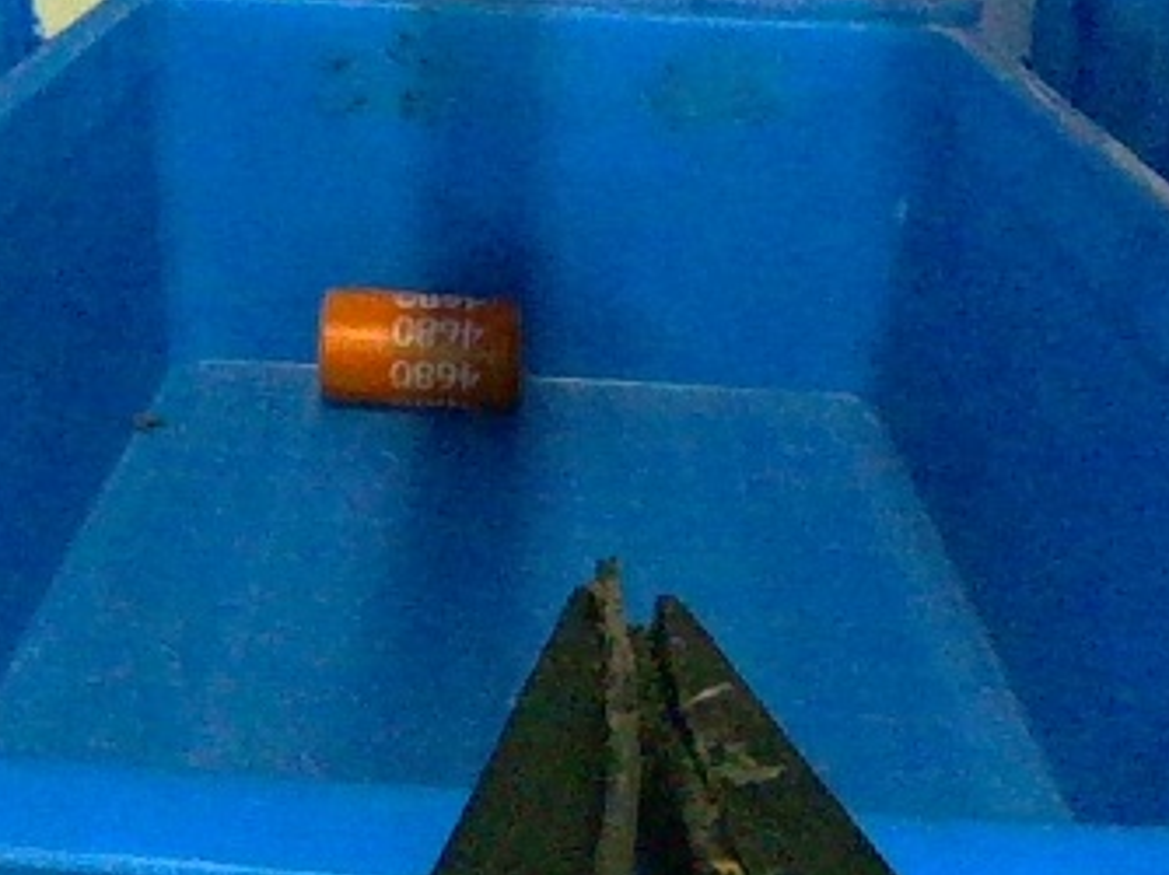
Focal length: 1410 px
If this picture were projected onto a screen, which side would the orange cap @ (393, 344) be on for the audience in front: right or left?
left
Does the right half of the photo contain more or less of the orange cap @ (393, 344) than the left half?
less
